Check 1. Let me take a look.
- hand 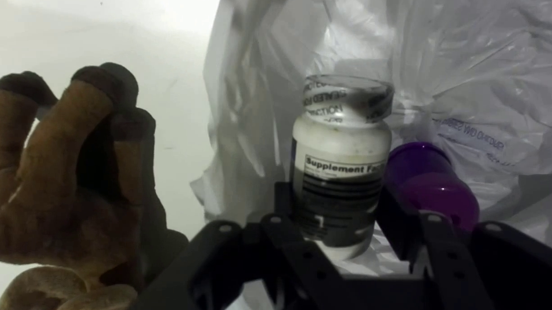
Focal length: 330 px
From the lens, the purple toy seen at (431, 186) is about 175 mm away.
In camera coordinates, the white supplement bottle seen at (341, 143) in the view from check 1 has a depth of 140 mm.
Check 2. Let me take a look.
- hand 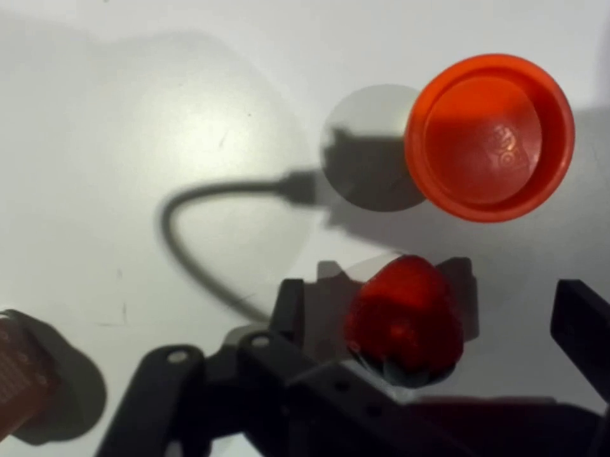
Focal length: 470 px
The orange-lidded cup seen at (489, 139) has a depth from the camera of 142 mm.
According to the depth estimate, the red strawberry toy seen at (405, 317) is 164 mm from the camera.
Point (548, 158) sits 140 mm from the camera.
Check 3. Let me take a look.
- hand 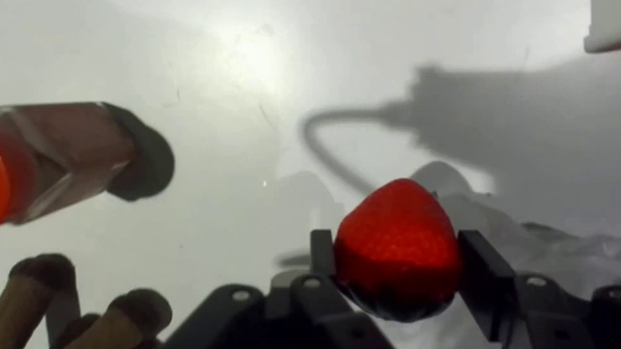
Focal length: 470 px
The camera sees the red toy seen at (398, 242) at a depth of 148 mm.
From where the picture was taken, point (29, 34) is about 275 mm away.
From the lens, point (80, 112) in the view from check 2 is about 197 mm away.
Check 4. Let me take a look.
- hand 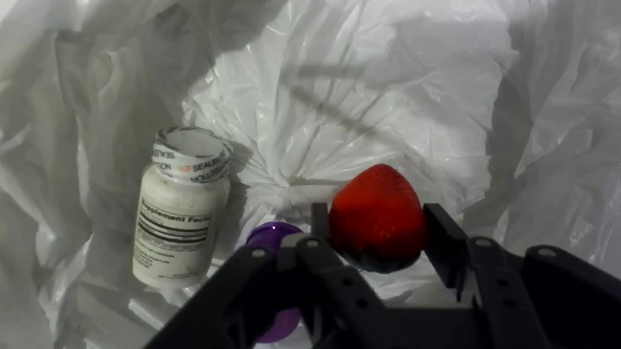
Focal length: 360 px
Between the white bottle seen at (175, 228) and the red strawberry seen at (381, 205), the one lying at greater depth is the white bottle.
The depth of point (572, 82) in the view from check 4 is 146 mm.
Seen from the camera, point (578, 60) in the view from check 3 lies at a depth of 248 mm.
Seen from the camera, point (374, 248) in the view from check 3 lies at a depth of 149 mm.
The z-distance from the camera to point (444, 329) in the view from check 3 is 274 mm.
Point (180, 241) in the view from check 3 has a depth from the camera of 291 mm.
